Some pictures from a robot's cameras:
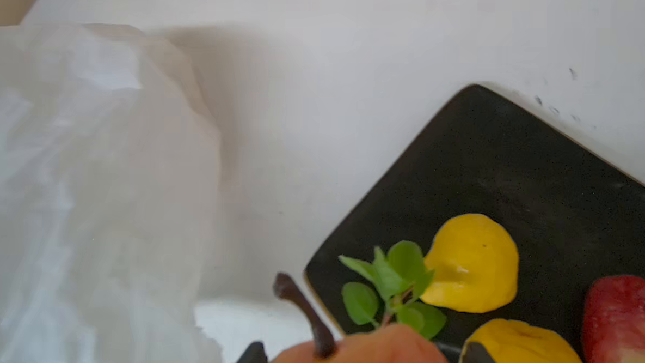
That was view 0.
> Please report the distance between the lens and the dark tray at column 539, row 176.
26.4 centimeters
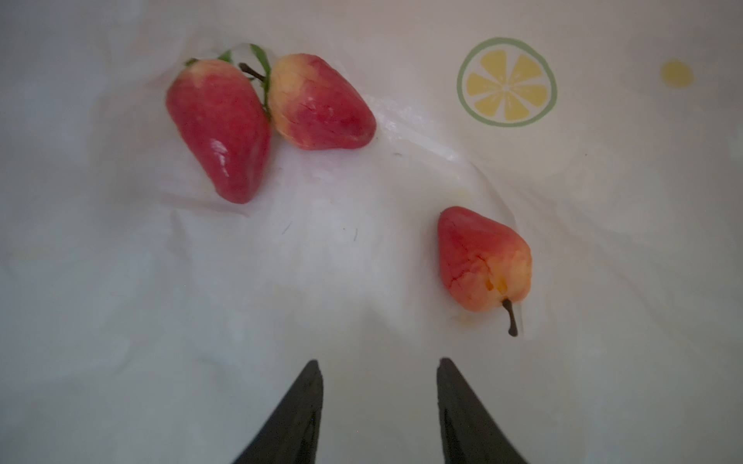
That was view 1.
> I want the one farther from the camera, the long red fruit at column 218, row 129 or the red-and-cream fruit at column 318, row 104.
the red-and-cream fruit
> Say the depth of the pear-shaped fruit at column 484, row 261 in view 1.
15.7 centimeters
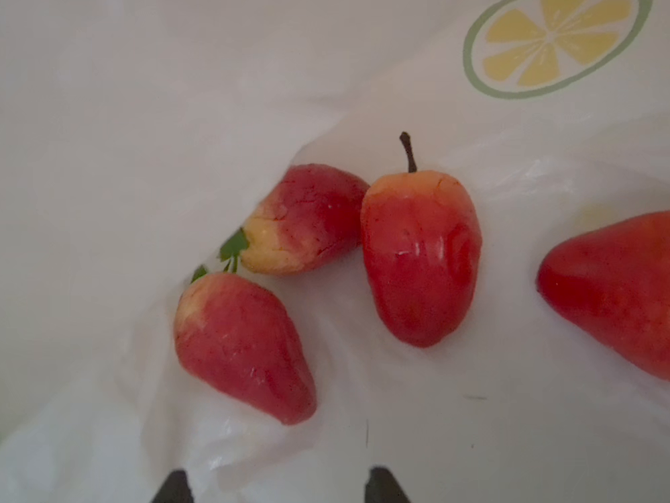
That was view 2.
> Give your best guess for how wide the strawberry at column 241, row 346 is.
4.4 centimeters
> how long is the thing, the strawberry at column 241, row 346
6.4 centimeters
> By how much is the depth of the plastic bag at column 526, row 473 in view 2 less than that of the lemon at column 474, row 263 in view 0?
4.3 centimeters
